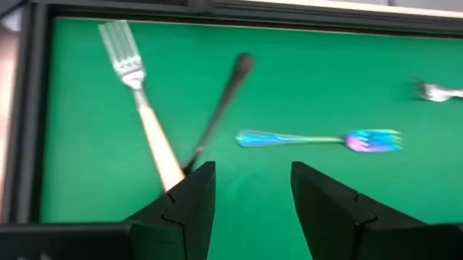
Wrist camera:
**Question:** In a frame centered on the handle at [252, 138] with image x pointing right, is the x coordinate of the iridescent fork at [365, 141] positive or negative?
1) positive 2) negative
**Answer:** 1) positive

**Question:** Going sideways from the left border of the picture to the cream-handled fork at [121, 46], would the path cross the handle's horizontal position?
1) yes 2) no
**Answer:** 2) no

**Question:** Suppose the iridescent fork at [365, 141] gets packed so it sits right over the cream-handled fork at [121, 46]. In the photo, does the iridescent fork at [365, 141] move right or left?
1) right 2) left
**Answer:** 2) left

